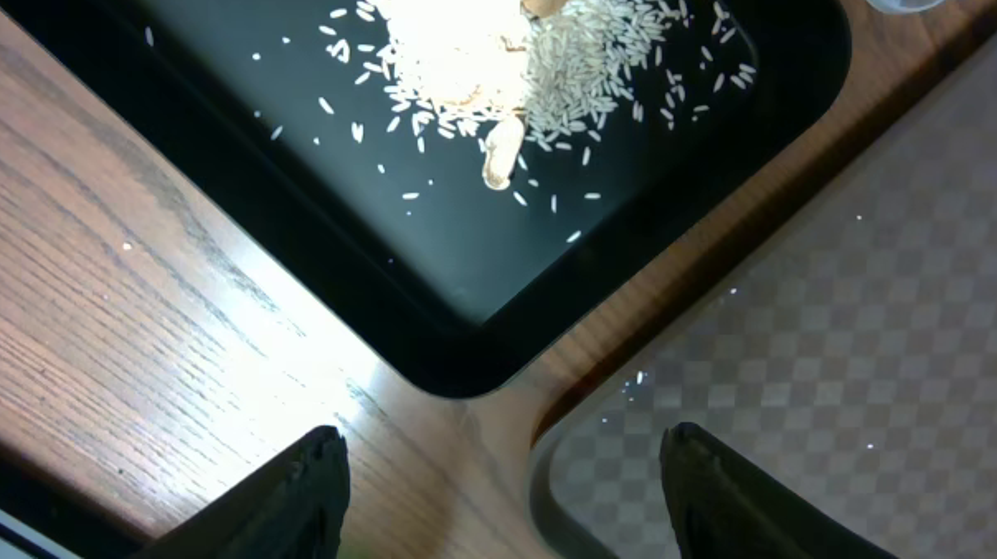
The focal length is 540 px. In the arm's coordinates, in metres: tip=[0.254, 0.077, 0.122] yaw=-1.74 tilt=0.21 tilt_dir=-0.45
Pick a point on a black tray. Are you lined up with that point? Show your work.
Black tray: pixel (458, 284)
Where the gripper would land: (480, 264)
Error right in the picture ≈ -0.009 m
Error up in the picture ≈ -0.009 m
Picture right, in the arm's axes = (cos(yaw), sin(yaw)) = (cos(-1.74), sin(-1.74)) = (-0.168, -0.986)
Picture up, in the arm's axes = (-sin(yaw), cos(yaw)) = (0.986, -0.168)
Move = error right * picture right + error up * picture up = -0.009 * (-0.168, -0.986) + (-0.009) * (0.986, -0.168) = (-0.007, 0.010) m
Target = tip + move = (0.254, 0.077) + (-0.007, 0.010) = (0.247, 0.087) m
Distance to move = sqrt((-0.007)^2 + 0.010^2) = 0.012 m
Lined up (within 0.02 m)? 0.012 < 0.02, so yes
